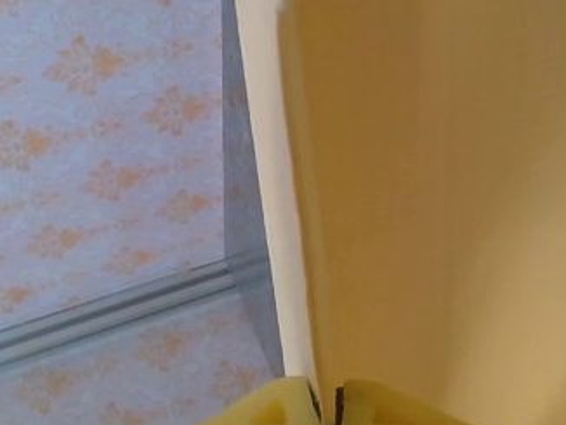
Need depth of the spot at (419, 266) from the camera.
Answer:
15.1 centimetres
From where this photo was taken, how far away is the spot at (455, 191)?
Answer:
14.5 centimetres
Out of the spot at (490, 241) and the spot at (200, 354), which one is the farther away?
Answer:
the spot at (200, 354)
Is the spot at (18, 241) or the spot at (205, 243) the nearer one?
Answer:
the spot at (18, 241)
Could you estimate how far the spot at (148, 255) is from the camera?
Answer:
73.3 centimetres
